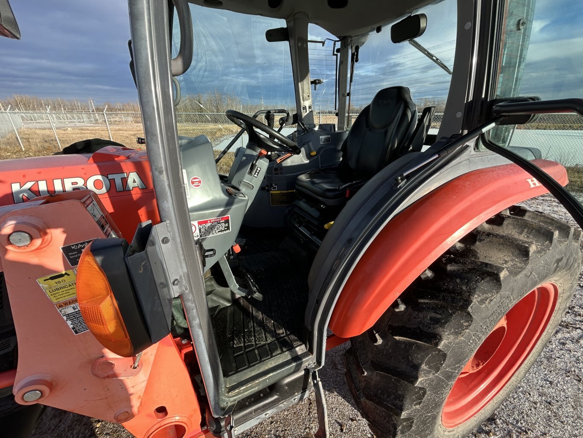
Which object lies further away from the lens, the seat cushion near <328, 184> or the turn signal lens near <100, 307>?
the seat cushion

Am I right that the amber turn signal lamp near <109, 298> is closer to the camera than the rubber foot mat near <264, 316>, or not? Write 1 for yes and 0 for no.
1

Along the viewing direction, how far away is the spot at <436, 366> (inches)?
32.4 in

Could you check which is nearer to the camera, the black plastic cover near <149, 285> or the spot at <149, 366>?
the black plastic cover near <149, 285>

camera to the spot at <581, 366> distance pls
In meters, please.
1.339 m

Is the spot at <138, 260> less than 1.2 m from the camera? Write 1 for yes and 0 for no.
1

